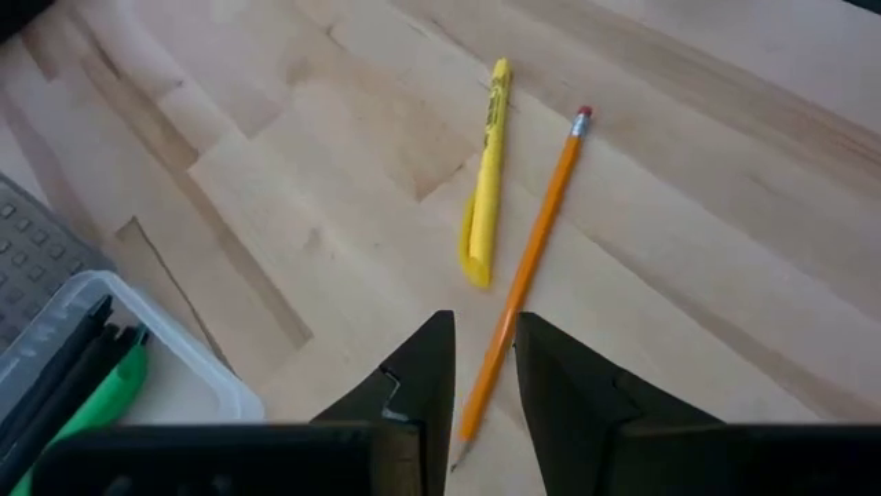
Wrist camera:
Operator: Sideways distance, fingertips to the green pen? A rough figure will do. Write numbers in words.
Robot: left by eighteen centimetres
Operator: Sideways distance, fingertips to the pencil seen at column 503, row 338? A rough figure will do. Write numbers in words.
Robot: right by two centimetres
Operator: Is the yellow highlighter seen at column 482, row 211 less than 6 centimetres from the gripper's fingertips? Write 1 for yes and 0 for no.
Robot: 0
Operator: vertical distance from gripper axis to the pencil seen at column 503, row 338 (end-effector frame)? A rough figure will do. Write numbers in words.
Robot: down by six centimetres
